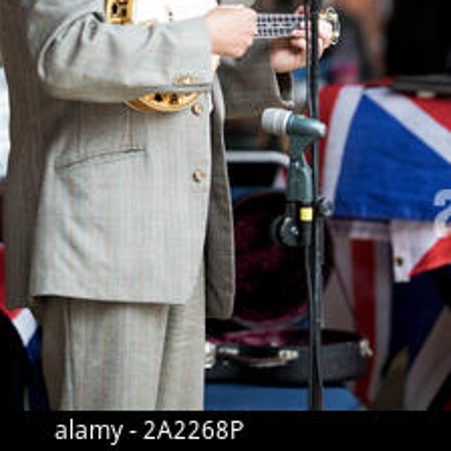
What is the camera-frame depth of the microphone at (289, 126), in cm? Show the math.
Opposite edges: (261, 119), (325, 127)
Real span parallel to the image plane ≈ 12.3 cm
Span in the image = √((325 − 261)² + (127 − 119)²) = 64 px
Focal length ≈ 3320 px
Distance from the camera = focal length × real span / span in the image = 3320 × 12.3 / 64 = 638.1 cm
